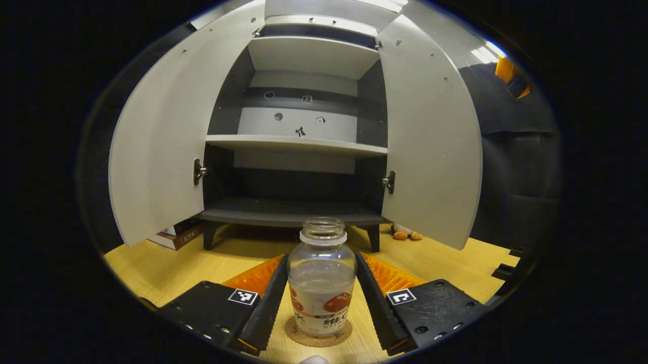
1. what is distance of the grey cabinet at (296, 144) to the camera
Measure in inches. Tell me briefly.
I'd say 13.6 in.
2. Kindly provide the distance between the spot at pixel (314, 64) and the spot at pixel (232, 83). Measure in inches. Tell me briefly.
Roughly 13.7 in.
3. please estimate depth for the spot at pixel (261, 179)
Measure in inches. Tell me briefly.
It's roughly 22.4 in from the lens.
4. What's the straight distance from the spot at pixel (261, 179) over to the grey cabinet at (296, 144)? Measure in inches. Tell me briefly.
Looks like 11.6 in.
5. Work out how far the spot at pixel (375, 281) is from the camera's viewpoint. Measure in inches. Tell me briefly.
Its depth is about 3.5 in.
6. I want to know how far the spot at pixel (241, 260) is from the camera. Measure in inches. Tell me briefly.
Maybe 13.0 in.
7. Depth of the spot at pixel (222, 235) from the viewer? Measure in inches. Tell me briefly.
Roughly 17.0 in.
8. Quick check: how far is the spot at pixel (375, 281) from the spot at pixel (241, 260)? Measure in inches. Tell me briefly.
I get 14.8 in.
